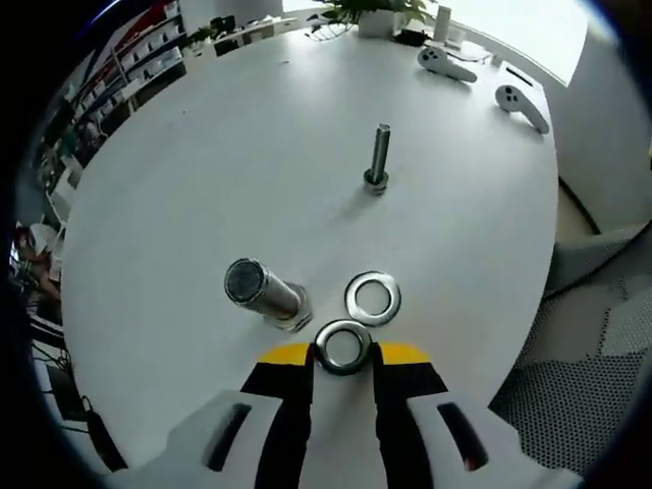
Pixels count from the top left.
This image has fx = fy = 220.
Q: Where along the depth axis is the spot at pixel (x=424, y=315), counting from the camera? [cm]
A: Somewhere near 13.1 cm.
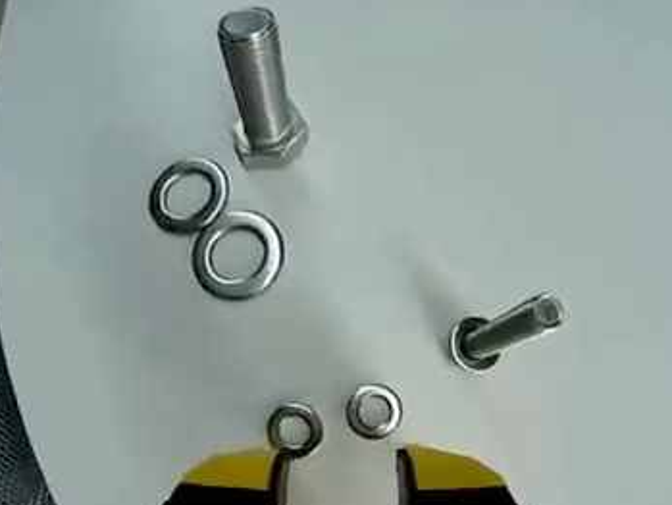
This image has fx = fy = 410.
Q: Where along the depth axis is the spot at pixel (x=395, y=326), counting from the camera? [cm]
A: Somewhere near 14.5 cm.
